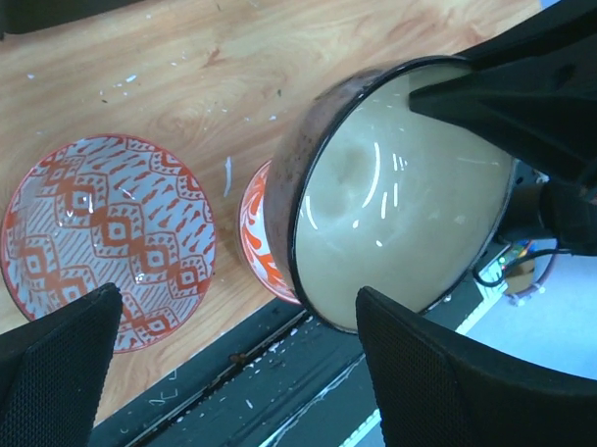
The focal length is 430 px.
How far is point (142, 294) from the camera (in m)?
0.270
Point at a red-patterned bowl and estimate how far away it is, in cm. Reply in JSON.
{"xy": [108, 221], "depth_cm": 26.9}
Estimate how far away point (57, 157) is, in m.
0.210
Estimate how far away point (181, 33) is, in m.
0.343
